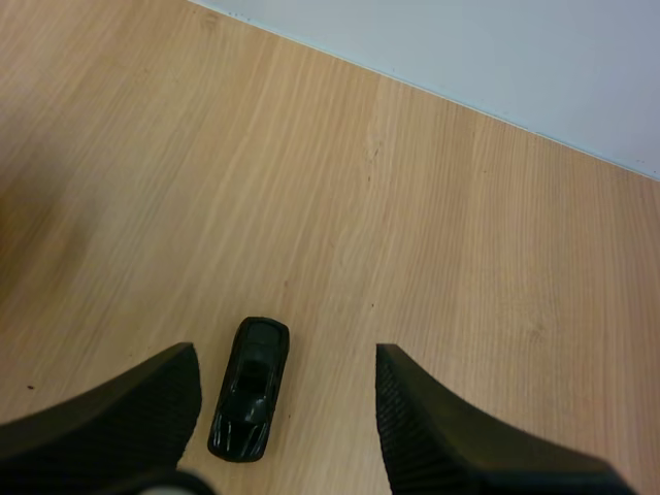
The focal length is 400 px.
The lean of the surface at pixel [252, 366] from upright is 81 degrees.
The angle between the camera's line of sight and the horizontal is 65 degrees.
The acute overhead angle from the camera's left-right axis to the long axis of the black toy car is 79 degrees.
